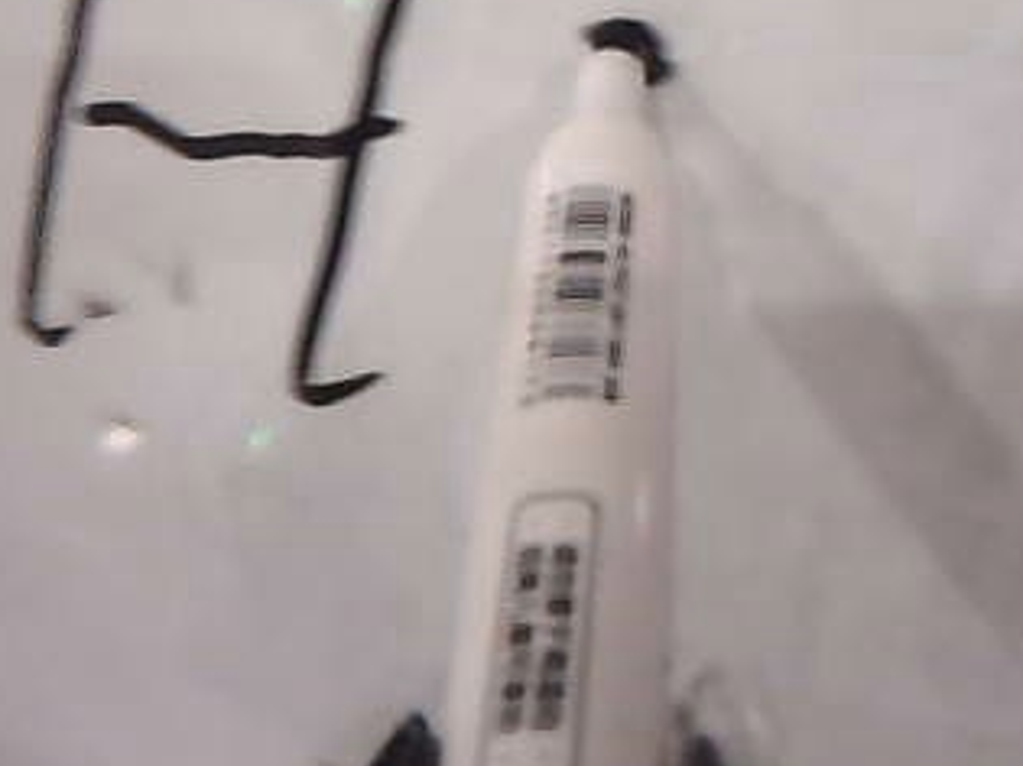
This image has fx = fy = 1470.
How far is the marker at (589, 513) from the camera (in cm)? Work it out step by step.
True span ≈ 1.4 cm
Endpoints: (474, 511), (669, 516)
Span in pixels = √((669 - 474)² + (516 - 511)²) = 195 px
Distance from the camera = focal length × true span / span in pixels = 1470 × 1.4 / 195 = 10.6 cm
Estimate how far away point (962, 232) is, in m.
0.152
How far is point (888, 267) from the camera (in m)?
0.156
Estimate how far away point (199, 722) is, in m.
0.210
